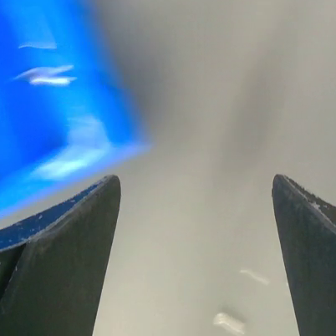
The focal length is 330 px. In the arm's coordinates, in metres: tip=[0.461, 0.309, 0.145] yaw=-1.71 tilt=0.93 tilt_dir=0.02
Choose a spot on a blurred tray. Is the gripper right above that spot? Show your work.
Blurred tray: at (12, 77)
Going straight down, the gripper lands at: (227, 168)
Offset right in the picture ≈ -0.203 m
Offset up in the picture ≈ 0.083 m
Picture right, in the arm's axes = (cos(yaw), sin(yaw)) = (cos(-1.71), sin(-1.71)) = (-0.139, -0.990)
Picture up, in the arm's axes = (-sin(yaw), cos(yaw)) = (0.990, -0.139)
Move = offset right * picture right + offset up * picture up = -0.203 * (-0.139, -0.990) + 0.083 * (0.990, -0.139) = (0.110, 0.189) m
Goal = tip + move = (0.461, 0.309) + (0.110, 0.189) = (0.571, 0.498) m
Distance to move = sqrt(0.110^2 + 0.189^2) = 0.219 m
Lined up (within 0.02 m)? 0.219 >= 0.02, so no
